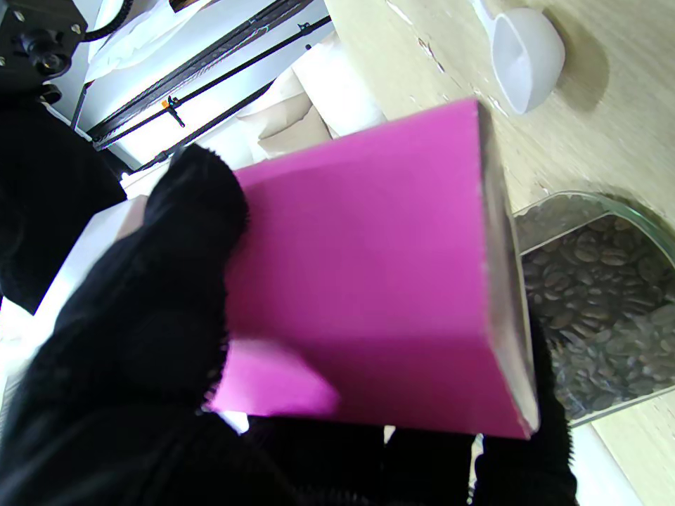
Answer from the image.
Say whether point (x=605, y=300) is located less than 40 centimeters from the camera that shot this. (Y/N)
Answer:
Y.
